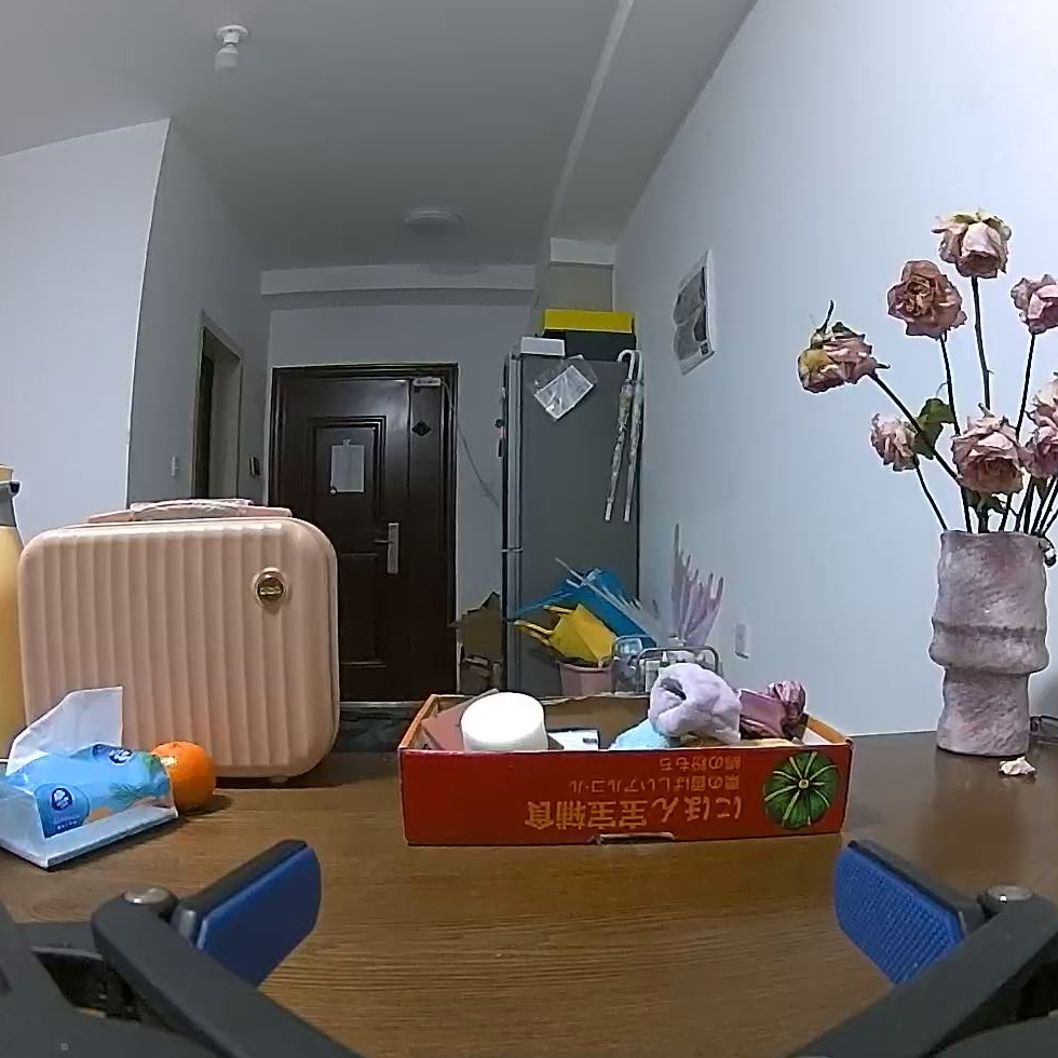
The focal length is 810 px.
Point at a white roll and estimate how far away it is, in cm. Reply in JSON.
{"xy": [504, 726], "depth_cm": 55.3}
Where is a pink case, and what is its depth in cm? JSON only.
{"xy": [180, 647], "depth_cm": 64.8}
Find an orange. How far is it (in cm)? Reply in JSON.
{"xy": [188, 773], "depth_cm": 59.3}
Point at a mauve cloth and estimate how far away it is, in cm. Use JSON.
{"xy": [774, 706], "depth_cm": 65.7}
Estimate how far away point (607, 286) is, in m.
3.840
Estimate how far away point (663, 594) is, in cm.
299.0
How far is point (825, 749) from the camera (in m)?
0.568
